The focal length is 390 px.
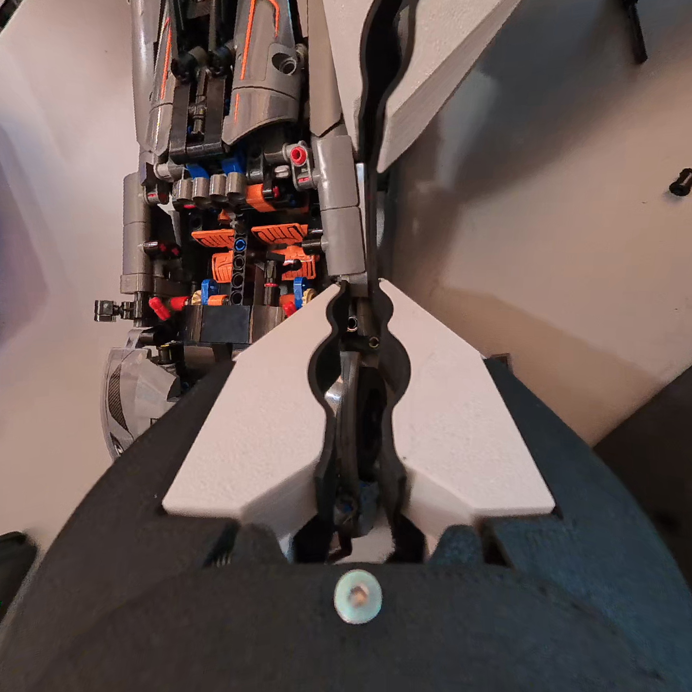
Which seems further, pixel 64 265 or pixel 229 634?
pixel 64 265

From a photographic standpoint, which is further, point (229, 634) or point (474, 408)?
point (474, 408)

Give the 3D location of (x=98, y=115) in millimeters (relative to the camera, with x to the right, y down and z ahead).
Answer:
(-170, -160, 270)

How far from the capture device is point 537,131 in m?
0.169

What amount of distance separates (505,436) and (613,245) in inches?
5.12

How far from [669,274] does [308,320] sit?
5.80 inches

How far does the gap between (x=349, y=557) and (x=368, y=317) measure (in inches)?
4.52

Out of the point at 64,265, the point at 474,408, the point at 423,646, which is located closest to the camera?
the point at 423,646

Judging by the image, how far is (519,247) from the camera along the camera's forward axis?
0.558ft

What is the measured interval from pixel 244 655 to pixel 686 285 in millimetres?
187

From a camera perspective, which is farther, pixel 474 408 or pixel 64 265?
pixel 64 265

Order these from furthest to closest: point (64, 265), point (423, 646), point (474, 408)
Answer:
point (64, 265), point (474, 408), point (423, 646)

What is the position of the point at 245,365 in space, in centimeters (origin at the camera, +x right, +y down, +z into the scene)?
(-2.4, 0.4, 9.4)

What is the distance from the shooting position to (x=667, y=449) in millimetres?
133

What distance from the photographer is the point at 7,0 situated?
1.045ft

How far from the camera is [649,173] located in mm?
153

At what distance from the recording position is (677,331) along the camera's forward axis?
14.8cm

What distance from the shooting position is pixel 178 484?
69 millimetres

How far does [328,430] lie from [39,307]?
289 mm

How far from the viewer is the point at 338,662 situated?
46 mm

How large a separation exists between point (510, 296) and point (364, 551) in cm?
13.5

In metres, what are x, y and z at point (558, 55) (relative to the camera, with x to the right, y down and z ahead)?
(0.097, -0.133, 0.168)

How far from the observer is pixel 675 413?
136 millimetres
